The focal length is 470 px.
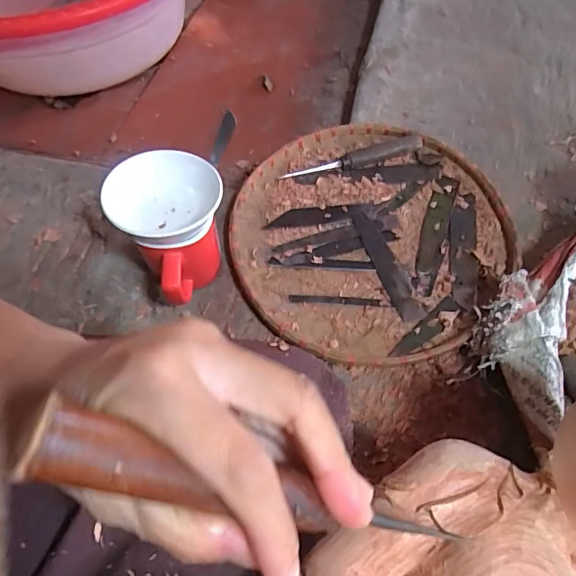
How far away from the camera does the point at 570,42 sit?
2.020 feet

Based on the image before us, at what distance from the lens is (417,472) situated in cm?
23.2

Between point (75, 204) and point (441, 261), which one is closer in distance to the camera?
point (441, 261)

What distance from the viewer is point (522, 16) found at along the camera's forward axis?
25.47 inches

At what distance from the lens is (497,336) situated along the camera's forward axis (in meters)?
0.379

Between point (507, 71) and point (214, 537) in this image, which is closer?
point (214, 537)

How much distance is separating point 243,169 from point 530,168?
0.351 m

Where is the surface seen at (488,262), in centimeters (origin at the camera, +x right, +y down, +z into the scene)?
(20.2, -2.6, 46.8)

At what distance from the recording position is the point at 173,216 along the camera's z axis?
0.434 metres

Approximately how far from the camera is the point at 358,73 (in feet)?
2.189

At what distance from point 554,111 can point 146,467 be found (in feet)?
2.066

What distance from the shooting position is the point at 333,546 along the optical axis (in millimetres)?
222

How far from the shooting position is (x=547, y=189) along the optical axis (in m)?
0.518

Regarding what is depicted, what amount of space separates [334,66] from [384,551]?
0.668 metres

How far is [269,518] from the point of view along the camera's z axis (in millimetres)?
142

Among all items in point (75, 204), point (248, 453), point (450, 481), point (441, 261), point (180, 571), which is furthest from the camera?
point (75, 204)

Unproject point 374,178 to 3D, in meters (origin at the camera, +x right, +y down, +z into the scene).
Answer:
(0.100, -0.127, 0.532)

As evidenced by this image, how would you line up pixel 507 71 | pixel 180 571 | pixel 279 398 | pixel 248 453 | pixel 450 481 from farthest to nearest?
pixel 507 71 > pixel 180 571 > pixel 450 481 > pixel 279 398 > pixel 248 453

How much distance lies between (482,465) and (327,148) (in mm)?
414

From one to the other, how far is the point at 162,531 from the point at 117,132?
648 millimetres

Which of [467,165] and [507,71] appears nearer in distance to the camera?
[467,165]

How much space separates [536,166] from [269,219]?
0.315 m

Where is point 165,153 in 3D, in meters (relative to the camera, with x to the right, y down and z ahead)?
(-0.109, -0.121, 0.414)
